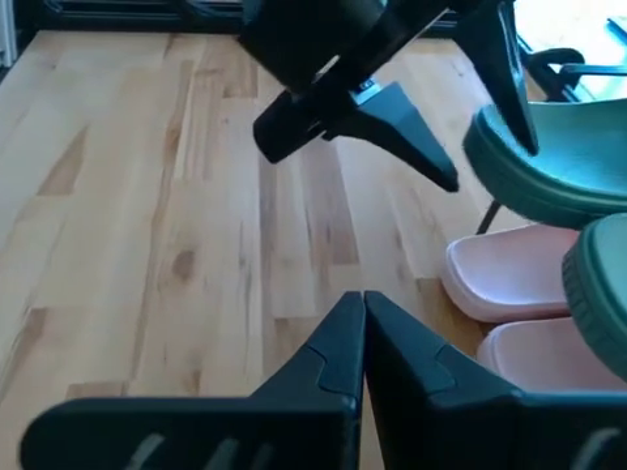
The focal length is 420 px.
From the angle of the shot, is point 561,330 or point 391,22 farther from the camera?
point 561,330

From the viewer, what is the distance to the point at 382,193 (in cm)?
43.6

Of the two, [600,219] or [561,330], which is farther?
[561,330]

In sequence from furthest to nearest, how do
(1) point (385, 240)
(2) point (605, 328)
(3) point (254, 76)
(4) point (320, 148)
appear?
(3) point (254, 76)
(4) point (320, 148)
(1) point (385, 240)
(2) point (605, 328)

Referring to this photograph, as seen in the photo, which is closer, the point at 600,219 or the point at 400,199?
the point at 600,219

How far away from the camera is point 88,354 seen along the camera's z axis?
0.306 meters

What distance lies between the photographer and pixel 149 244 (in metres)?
0.376

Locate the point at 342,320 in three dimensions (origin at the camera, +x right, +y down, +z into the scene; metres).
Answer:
(0.006, 0.017, 0.085)

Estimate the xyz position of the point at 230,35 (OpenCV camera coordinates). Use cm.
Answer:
(-12.6, -30.4, 64.8)

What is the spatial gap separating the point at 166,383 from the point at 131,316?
6.5cm

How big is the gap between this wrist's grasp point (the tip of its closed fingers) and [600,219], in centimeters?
13.9

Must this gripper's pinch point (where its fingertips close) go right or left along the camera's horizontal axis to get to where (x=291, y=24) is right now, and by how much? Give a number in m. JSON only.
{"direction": "left", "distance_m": 0.024}

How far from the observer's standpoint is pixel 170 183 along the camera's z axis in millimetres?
429

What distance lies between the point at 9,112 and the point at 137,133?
15.4 centimetres

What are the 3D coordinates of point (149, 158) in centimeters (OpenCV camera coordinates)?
(-17.3, -8.1, 45.2)

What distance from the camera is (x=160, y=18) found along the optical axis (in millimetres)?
637

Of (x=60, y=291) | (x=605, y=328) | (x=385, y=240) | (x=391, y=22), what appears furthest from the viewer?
(x=385, y=240)

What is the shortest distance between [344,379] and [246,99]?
52.0 cm

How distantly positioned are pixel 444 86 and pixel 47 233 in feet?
1.674

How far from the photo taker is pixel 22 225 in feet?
1.254

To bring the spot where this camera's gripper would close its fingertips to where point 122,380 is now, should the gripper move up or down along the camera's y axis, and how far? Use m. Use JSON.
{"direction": "down", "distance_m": 0.082}

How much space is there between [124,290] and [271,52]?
0.234 m

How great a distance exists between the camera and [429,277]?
36.9 cm

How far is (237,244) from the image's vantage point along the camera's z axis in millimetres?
382

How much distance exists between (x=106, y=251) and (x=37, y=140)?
19.0cm

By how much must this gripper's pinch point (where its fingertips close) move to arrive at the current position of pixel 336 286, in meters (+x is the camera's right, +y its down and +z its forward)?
(0.006, 0.024, 0.249)

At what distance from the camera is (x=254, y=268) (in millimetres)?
365
